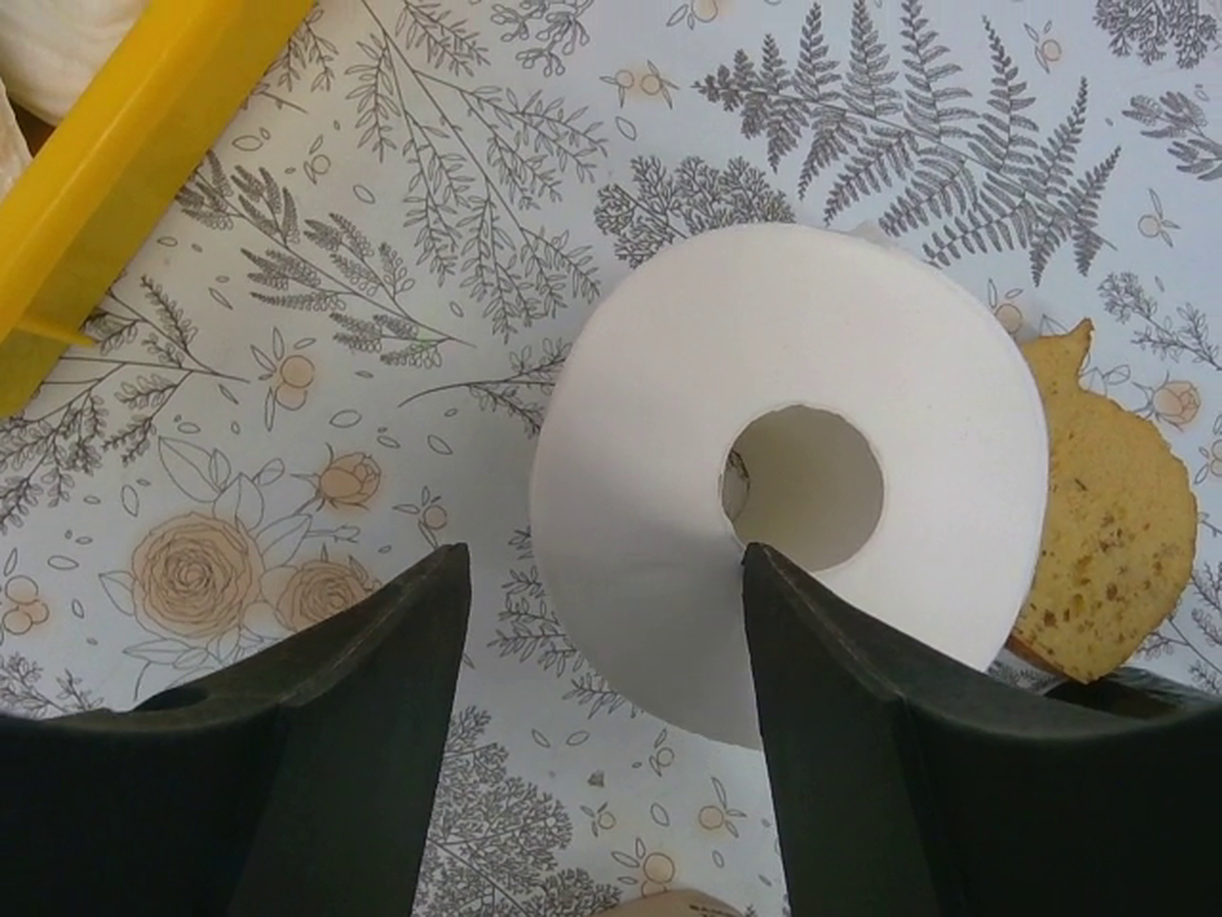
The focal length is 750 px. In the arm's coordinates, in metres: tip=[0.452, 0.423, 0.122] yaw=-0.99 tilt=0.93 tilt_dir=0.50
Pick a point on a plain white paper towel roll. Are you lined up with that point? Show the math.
Plain white paper towel roll: pixel (795, 381)
Spot straight below the gripper: (602, 561)
Error right in the picture ≈ 0.040 m
Error up in the picture ≈ 0.037 m
Picture right, in the arm's axes = (cos(yaw), sin(yaw)) = (cos(-0.99), sin(-0.99)) = (0.549, -0.836)
Picture up, in the arm's axes = (-sin(yaw), cos(yaw)) = (0.836, 0.549)
Move = error right * picture right + error up * picture up = 0.040 * (0.549, -0.836) + 0.037 * (0.836, 0.549) = (0.053, -0.013) m
Goal = tip + move = (0.452, 0.423) + (0.053, -0.013) = (0.505, 0.410) m
Distance to move = sqrt(0.053^2 + (-0.013)^2) = 0.055 m
Lined up (within 0.02 m)? 0.055 >= 0.02, so no
